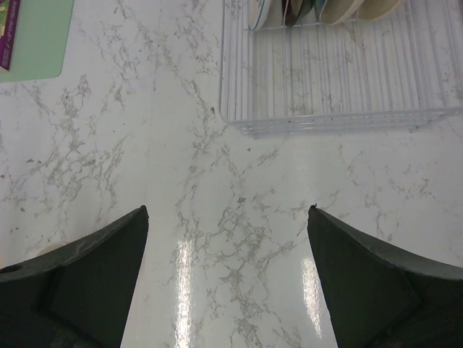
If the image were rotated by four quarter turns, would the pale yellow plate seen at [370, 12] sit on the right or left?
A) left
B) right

B) right

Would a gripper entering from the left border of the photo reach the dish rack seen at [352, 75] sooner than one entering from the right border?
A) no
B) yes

A) no

